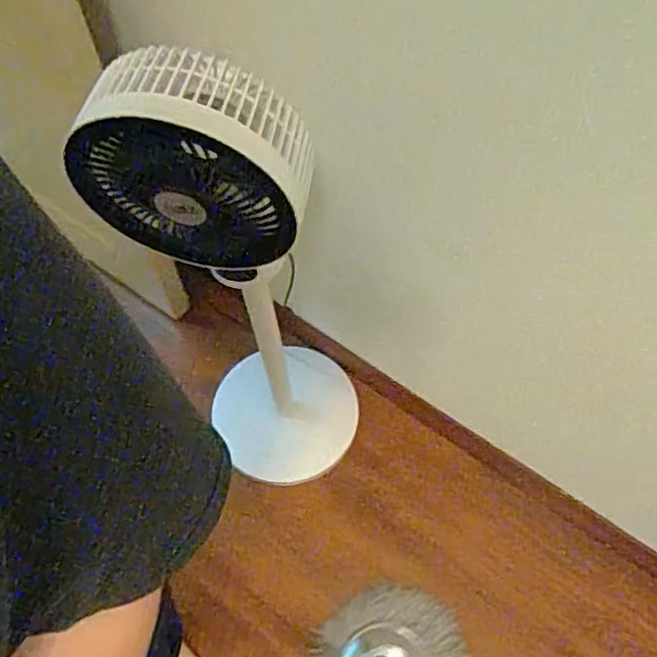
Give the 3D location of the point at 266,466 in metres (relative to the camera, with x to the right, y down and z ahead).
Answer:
(-0.124, 0.277, 1.239)

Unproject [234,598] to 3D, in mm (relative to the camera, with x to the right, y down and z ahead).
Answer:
(-167, 478, 1095)

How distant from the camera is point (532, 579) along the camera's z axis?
3.745 feet

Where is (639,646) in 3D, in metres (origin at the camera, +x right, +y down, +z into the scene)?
(0.558, 0.570, 1.107)

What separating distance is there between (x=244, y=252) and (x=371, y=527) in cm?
75.4

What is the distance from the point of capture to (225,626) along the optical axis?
42.15 inches

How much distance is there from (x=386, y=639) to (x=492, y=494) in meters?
0.346

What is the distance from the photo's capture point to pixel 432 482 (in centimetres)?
126.2

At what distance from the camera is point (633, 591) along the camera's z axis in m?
1.130

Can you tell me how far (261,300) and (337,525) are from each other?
0.551 m

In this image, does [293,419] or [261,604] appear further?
[293,419]

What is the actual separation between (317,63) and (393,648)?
3.080 ft

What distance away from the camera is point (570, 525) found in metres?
1.159

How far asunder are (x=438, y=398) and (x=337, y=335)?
0.245 meters

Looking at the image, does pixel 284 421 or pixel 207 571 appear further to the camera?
pixel 284 421

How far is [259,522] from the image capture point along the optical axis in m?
1.196

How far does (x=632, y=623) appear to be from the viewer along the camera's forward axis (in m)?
1.102

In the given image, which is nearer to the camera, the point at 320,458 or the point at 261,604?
the point at 261,604

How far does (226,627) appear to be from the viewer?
107.0cm

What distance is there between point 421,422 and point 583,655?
0.495 meters

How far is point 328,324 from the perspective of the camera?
129.8 centimetres
